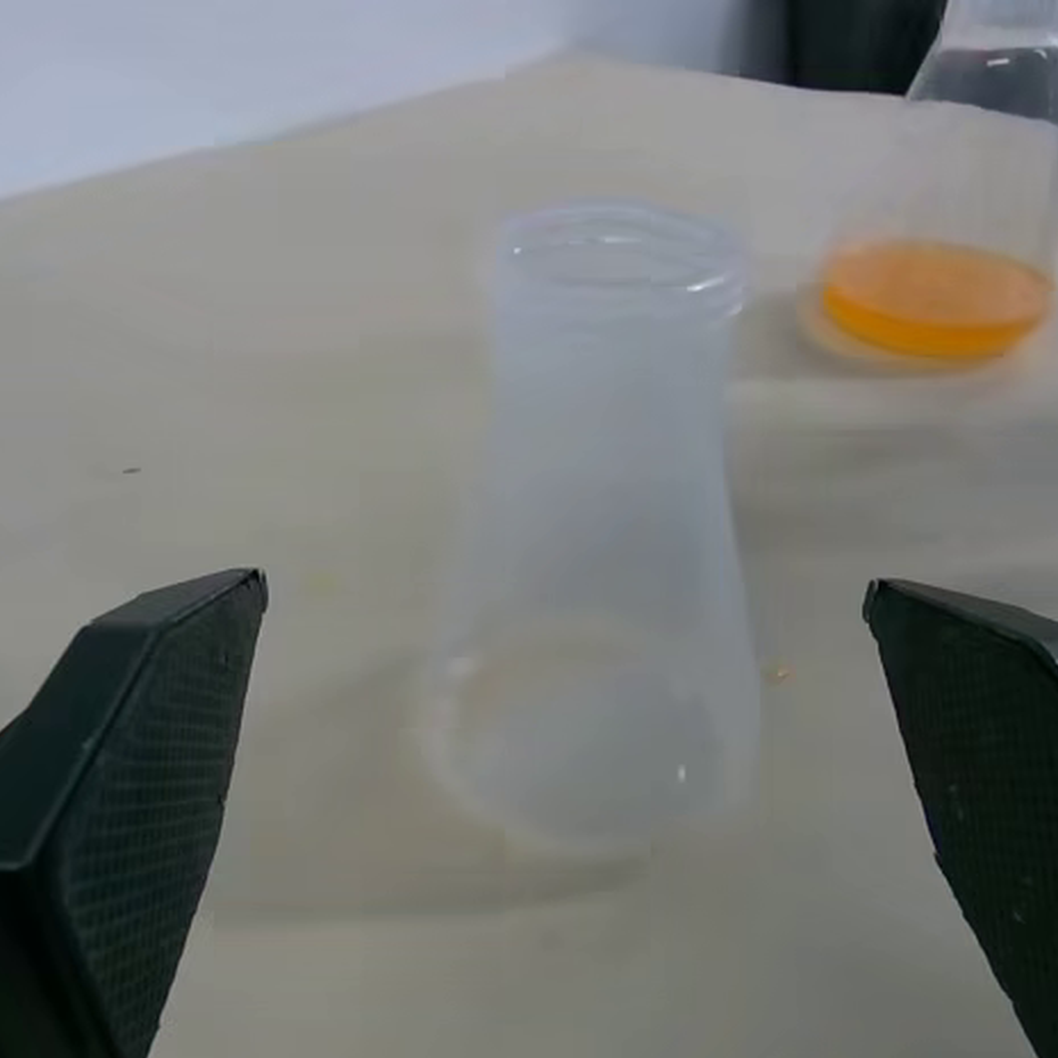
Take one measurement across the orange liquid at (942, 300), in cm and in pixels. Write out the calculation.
Real span ≈ 8.7 cm
Endpoints: (825, 287), (1044, 312)
Span in the image = √((1044 − 825)² + (312 − 287)²) = 220 px
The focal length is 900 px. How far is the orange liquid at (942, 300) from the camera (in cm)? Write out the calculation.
Distance from the camera = focal length × real span / span in the image = 900 × 8.7 / 220 = 35.6 cm
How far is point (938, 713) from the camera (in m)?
0.087
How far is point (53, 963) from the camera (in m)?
0.059
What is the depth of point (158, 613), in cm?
7.8
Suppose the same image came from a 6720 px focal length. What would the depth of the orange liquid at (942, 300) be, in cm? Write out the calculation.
Distance from the camera = focal length × real span / span in the image = 6720 × 8.7 / 220 = 265.7 cm
